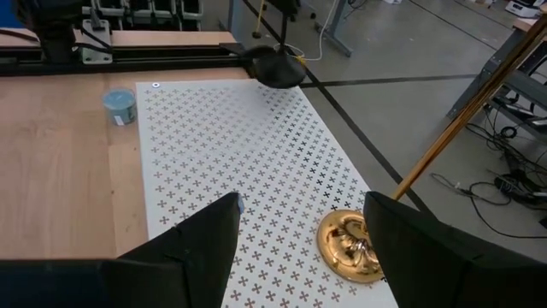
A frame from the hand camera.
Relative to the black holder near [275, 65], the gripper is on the right.
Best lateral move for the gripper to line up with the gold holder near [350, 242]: right.
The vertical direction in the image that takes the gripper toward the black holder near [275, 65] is up.
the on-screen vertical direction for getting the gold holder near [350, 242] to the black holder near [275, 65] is up
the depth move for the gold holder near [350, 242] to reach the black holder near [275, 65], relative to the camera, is farther
